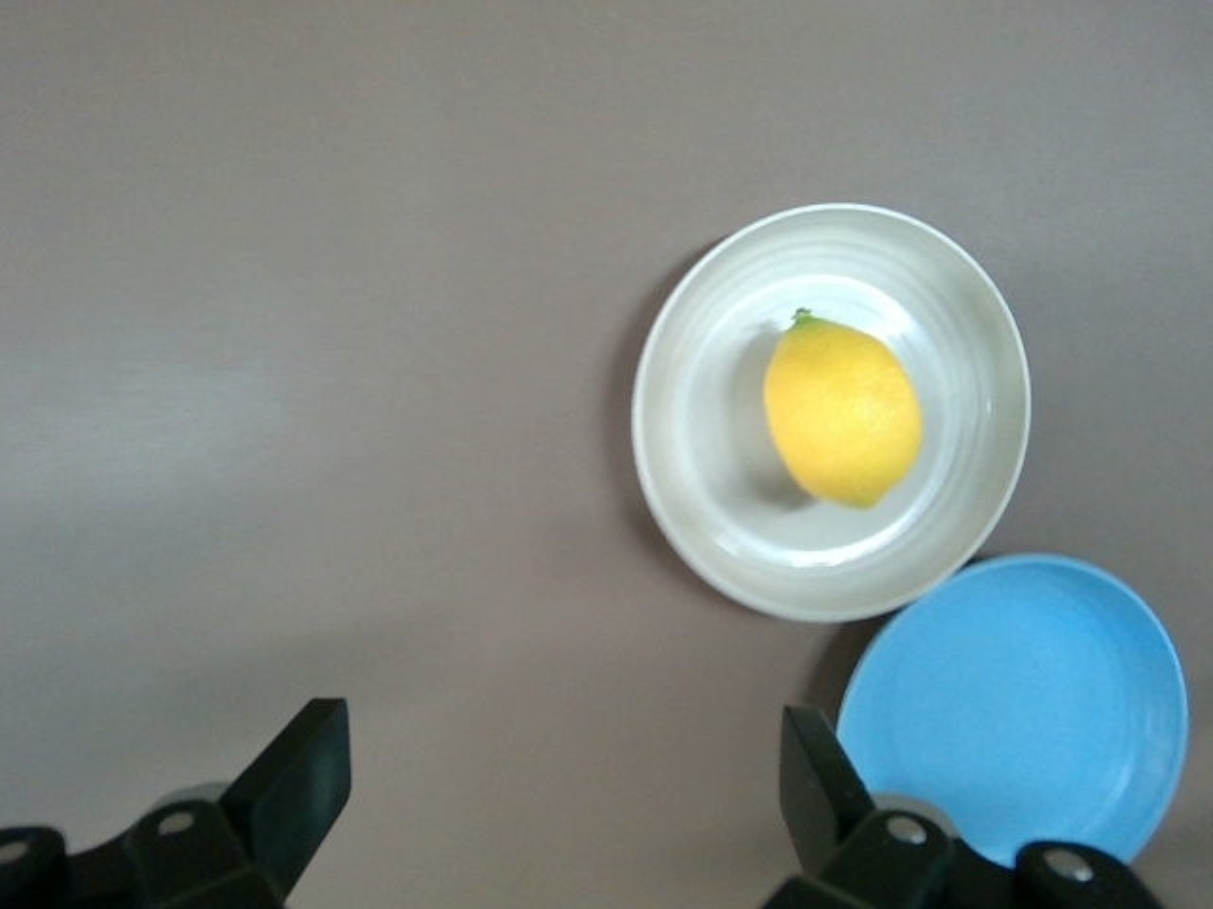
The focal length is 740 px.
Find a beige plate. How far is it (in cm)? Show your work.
Location: (702, 493)
Edges: (832, 205), (832, 622)
Apparent size = 622 − 205 = 417 px
True size ≈ 19.9 cm
Depth = focal length × true size / apparent size = 740 × 19.9 / 417 = 35.3 cm
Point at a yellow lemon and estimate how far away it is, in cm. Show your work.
Location: (842, 411)
Edges: (811, 494), (870, 336)
Apparent size = √((870 − 811)² + (494 − 336)²) = 169 px
True size ≈ 7.4 cm
Depth = focal length × true size / apparent size = 740 × 7.4 / 169 = 32.4 cm
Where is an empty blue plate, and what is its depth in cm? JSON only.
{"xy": [1014, 699], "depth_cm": 39.8}
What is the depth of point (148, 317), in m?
0.328
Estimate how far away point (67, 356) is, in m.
0.325
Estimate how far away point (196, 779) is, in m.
0.350
